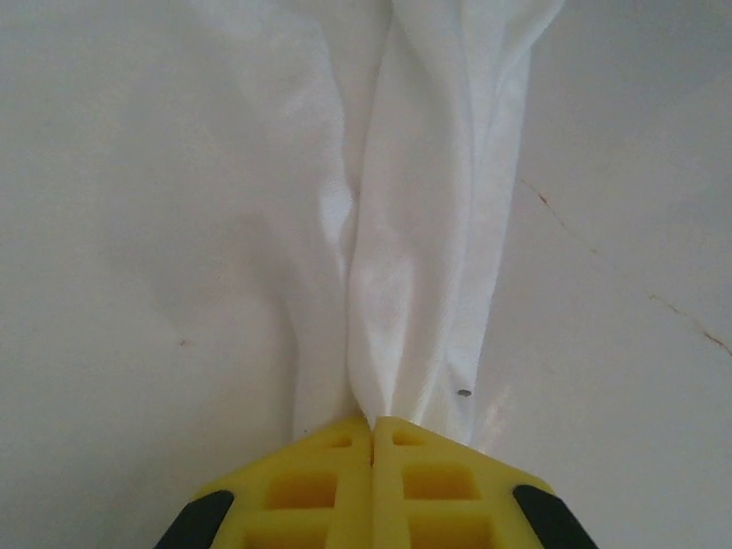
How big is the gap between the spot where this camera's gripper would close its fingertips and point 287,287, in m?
0.038

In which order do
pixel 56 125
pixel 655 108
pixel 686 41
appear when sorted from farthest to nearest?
pixel 686 41
pixel 655 108
pixel 56 125

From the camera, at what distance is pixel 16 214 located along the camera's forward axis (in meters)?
0.089

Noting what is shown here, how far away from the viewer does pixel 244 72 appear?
0.115m

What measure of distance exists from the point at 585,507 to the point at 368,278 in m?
0.079

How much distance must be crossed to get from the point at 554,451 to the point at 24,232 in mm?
129

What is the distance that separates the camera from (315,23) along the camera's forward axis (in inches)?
5.02

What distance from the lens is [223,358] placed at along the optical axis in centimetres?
9.3

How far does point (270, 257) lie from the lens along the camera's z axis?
10.3 cm

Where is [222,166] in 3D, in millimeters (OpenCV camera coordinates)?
(-34, -25, 106)

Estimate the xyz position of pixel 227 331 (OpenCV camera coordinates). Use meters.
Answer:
(-0.029, 0.012, 0.095)

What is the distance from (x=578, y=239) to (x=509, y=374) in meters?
0.051

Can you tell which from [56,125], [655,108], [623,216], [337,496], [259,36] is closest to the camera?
[337,496]

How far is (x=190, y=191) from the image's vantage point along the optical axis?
102 mm

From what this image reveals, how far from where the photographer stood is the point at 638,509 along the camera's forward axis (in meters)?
0.116

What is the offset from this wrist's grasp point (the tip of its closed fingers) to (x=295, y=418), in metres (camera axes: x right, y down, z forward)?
(-0.017, -0.004, 0.001)

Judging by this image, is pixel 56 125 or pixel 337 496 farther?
pixel 56 125

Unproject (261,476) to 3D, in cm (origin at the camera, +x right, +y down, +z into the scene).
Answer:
(-1.6, 3.1, 6.8)

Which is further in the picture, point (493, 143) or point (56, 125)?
point (493, 143)

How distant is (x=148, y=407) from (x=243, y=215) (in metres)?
0.045

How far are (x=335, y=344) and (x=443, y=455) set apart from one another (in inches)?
1.46

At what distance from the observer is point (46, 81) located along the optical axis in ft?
0.322

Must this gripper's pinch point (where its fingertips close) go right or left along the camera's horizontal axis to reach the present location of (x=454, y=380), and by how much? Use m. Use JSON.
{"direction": "right", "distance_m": 0.020}

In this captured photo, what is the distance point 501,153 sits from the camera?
137 millimetres

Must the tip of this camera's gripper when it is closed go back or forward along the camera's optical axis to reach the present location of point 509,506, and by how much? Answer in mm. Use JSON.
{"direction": "back", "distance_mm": 34}

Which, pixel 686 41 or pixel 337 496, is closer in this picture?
pixel 337 496

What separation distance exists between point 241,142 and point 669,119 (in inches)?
6.39
